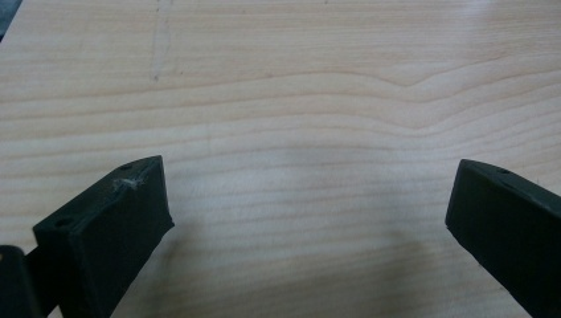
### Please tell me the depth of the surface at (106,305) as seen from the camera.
~6.3 centimetres

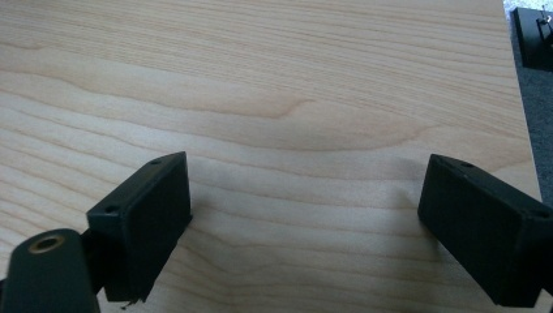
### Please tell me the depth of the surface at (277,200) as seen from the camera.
~10.3 centimetres

